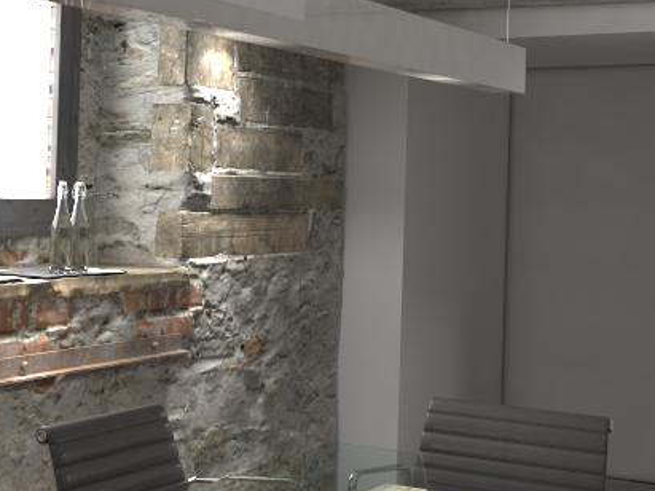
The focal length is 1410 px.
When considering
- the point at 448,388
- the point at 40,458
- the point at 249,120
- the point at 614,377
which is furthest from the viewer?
the point at 614,377

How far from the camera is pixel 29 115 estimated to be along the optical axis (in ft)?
15.8

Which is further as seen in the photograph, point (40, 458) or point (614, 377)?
point (614, 377)

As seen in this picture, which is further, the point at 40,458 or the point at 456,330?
the point at 456,330

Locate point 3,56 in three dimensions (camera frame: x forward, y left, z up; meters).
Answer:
(4.68, 1.09, 0.64)

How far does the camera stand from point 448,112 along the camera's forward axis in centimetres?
658

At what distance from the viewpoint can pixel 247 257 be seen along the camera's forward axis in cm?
548

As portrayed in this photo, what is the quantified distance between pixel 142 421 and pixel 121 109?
2.01 meters

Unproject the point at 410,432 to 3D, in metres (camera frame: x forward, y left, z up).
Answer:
(6.32, -0.35, -0.82)

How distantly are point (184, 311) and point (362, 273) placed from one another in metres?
1.36

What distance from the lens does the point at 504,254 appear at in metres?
7.37

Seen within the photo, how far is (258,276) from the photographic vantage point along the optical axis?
556cm

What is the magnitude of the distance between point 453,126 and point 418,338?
1018 millimetres

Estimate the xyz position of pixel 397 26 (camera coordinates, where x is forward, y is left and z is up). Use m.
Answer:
(2.82, -0.14, 0.43)

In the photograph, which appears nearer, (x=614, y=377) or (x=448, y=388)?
(x=448, y=388)

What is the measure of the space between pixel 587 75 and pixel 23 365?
3.92 meters

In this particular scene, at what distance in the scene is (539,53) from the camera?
21.5ft

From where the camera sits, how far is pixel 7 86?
15.4 feet

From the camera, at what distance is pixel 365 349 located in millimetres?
6248

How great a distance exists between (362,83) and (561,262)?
1.66m

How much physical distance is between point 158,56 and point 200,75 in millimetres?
166

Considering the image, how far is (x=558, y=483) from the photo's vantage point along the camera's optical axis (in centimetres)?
340

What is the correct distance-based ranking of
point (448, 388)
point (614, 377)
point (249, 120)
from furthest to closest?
point (614, 377), point (448, 388), point (249, 120)
